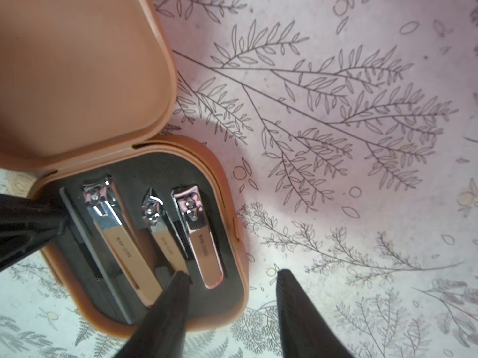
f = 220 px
How far to the side of the end effector does the lid located at [45, 58] lie (inches)? Round it. Tell me briefly.
Answer: Looks like 3 inches left.
If the end effector travels 3 inches straight along where it's pointed, does it stop short of the lid located at [45, 58]?
Answer: No.
